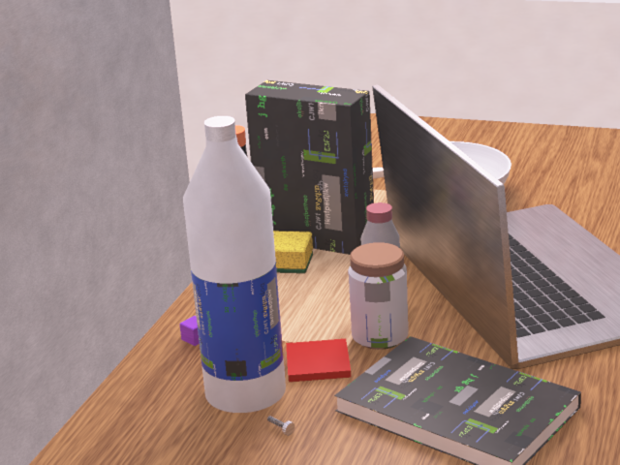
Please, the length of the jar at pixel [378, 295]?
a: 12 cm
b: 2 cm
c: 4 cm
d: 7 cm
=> a
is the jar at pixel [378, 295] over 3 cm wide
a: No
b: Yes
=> b
